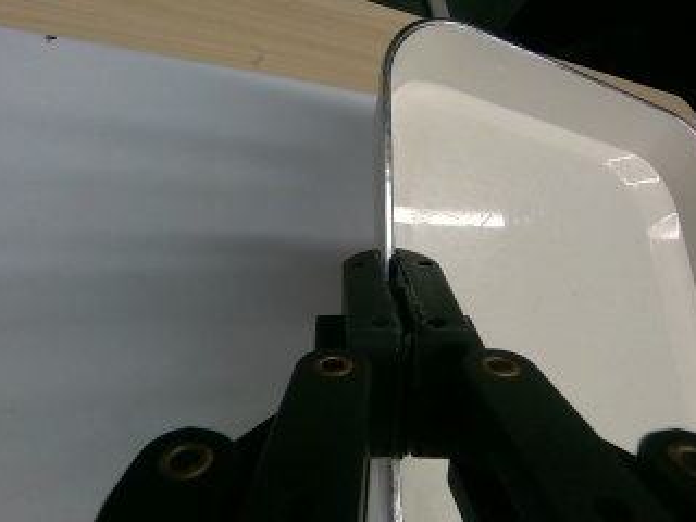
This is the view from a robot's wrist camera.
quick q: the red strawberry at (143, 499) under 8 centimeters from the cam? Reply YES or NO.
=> There isn't a red strawberry in this view.
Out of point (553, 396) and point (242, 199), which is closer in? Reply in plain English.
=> Point (553, 396), I think.
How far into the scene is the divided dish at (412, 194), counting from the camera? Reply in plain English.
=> I don't see any divided dish in this image.
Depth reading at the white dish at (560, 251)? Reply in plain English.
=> 16.7 centimeters, roughly.
